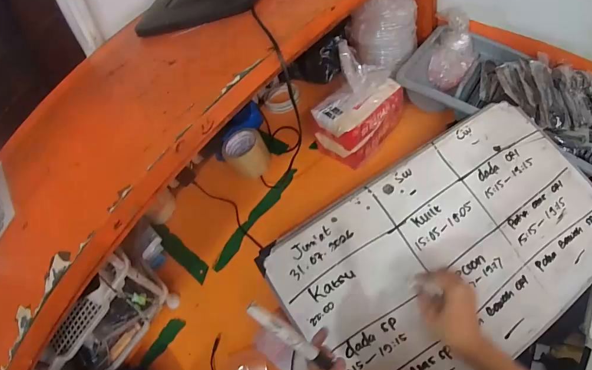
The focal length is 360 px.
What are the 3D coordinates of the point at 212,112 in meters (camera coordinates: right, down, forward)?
(-0.101, -0.085, 0.417)

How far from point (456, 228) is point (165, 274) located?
2.079 feet

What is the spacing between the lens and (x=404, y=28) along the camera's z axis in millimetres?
763

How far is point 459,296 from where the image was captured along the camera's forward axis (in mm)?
402

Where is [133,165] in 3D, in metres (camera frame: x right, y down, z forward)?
(-0.187, -0.022, 0.383)

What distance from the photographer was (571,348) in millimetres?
781

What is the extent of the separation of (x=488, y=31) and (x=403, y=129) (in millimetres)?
348

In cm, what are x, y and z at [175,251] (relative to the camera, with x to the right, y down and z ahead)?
(-29.1, 15.3, 81.9)

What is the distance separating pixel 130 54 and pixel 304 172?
0.453m

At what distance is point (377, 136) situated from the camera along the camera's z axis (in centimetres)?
78.6

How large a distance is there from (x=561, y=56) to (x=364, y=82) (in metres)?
0.511

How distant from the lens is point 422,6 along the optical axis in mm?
780

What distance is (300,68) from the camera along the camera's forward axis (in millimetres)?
1003

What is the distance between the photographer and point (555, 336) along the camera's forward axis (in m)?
0.809

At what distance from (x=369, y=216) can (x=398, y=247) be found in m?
0.075

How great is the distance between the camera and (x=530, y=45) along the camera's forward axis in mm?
703

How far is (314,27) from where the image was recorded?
487 mm
